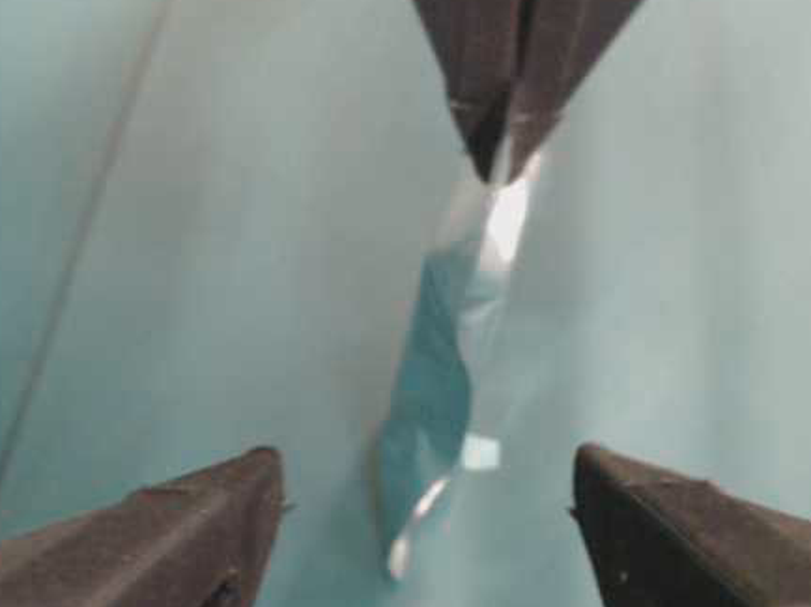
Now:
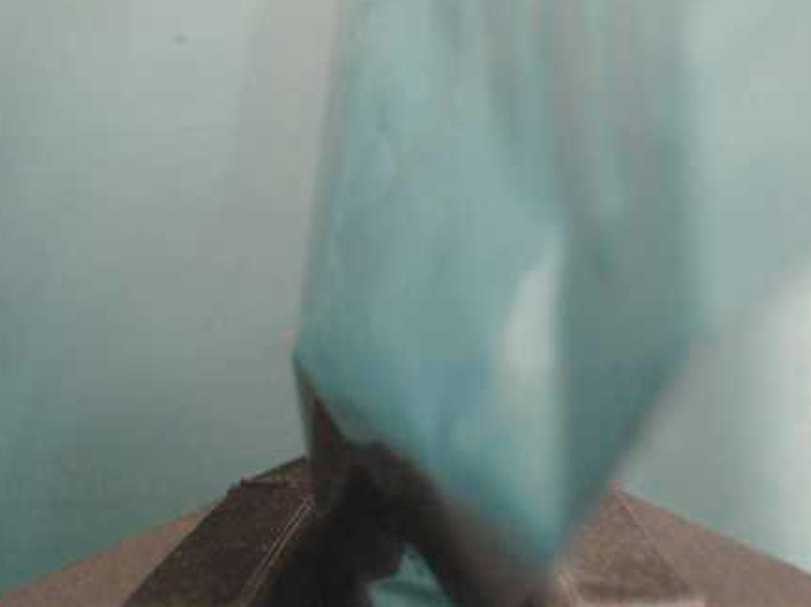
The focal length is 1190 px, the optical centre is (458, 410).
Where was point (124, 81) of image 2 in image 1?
[287, 186]
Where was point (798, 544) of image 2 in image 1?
[608, 416]
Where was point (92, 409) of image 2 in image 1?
[272, 335]
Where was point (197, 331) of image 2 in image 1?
[323, 303]
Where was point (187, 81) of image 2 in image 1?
[320, 188]
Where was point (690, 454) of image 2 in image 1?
[560, 375]
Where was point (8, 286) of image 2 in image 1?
[230, 277]
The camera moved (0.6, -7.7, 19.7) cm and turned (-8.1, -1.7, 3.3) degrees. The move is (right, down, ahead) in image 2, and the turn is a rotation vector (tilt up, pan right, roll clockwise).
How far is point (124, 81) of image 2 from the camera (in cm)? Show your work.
Same point in image 1: (287, 186)
Lens distortion: small
Without the rotation = (287, 186) rotated by (8.1, 1.7, -3.3) degrees = (299, 17)
Disparity in x = 299 − 124 = 175 px
Pixels from centre = 299 − 458 = -159 px
Depth = (focal length × move right − pixels from centre × move ahead) ÷ disparity = (1190 × 0.6 − (-159) × 19.7) ÷ 175 = (714 − (-3132.3)) ÷ 175 = 3846.3 ÷ 175 = 22.0 cm
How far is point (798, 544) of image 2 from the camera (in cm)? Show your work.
Same point in image 1: (608, 416)
Lens distortion: small
Without the rotation = (608, 416) rotated by (8.1, 1.7, -3.3) degrees = (641, 237)
Disparity in y = 237 − 544 = -307 px
Pixels from centre = 237 − 410 = -173 px
Depth = (focal length × move down − pixels from centre × move ahead) ÷ disparity = (1190 × (-7.7) − (-173) × 19.7) ÷ (-307) = (-9163 − (-3408.1)) ÷ (-307) = -5754.9 ÷ (-307) = 18.7 cm
